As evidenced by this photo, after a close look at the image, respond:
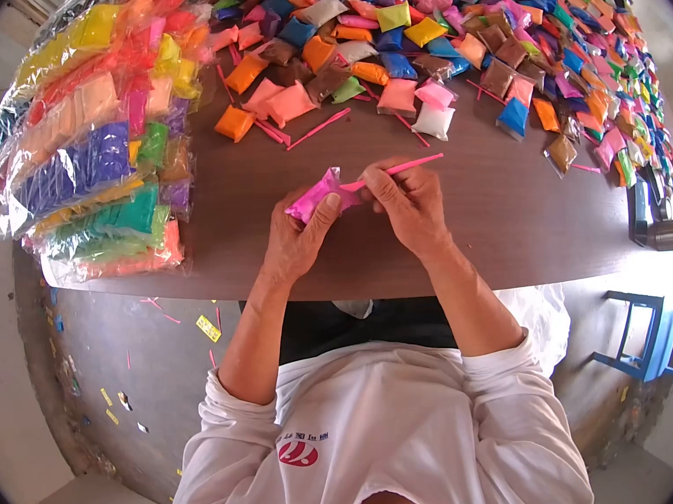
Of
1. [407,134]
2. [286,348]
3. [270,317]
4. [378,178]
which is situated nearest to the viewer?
[378,178]

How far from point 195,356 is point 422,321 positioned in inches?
40.43

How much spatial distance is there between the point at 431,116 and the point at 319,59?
0.185 metres

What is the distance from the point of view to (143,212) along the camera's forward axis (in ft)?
0.847

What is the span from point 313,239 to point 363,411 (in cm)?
19.8

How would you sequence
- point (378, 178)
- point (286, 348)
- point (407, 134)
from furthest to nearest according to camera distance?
point (286, 348), point (407, 134), point (378, 178)

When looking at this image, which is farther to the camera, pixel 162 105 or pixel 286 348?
pixel 286 348

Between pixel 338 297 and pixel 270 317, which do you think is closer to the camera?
pixel 270 317

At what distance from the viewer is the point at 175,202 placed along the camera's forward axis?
1.094 ft

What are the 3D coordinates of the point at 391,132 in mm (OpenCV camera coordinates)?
(76, -165, 342)

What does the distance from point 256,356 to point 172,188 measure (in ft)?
0.849

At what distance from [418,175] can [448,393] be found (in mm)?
262

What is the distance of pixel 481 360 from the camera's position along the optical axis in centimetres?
29.5

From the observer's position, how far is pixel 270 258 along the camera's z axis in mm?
299

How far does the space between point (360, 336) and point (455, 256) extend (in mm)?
248

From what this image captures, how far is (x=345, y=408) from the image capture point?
0.277 meters

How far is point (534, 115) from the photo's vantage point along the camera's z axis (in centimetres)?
32.4

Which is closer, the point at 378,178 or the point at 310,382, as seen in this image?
the point at 378,178

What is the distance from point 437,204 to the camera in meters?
0.258

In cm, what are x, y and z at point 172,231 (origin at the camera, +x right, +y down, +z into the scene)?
(-23.3, -2.8, 33.5)

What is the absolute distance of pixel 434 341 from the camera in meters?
0.442

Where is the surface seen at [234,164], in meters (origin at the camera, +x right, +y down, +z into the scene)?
(-0.149, -0.127, 0.361)

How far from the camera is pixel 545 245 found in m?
0.333
